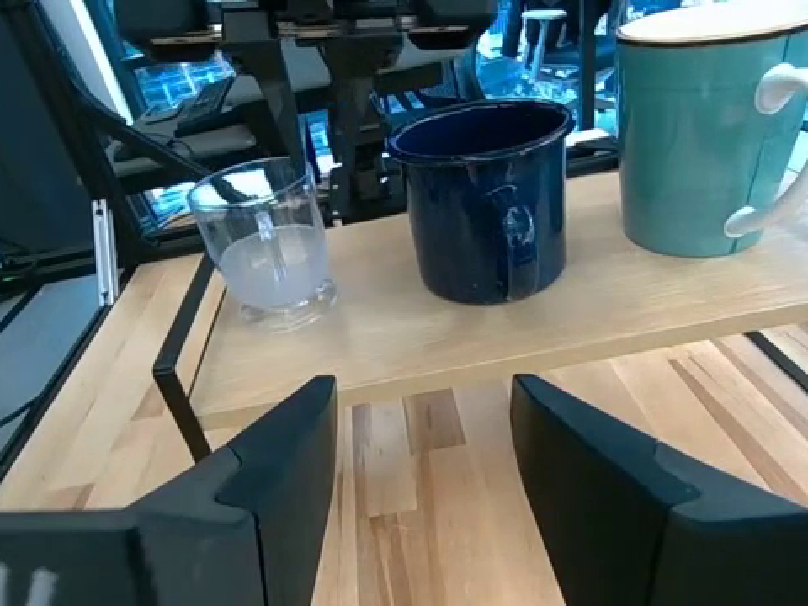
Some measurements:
open gripper how much for the glossy black handled mug at (509, 261)? 8.1 centimeters
Between the teal mug at (722, 76) and the glossy black handled mug at (509, 261), how far is it? 12.8 centimeters
For this image, determine the depth of the glossy black handled mug at (509, 261). 27.5 centimeters
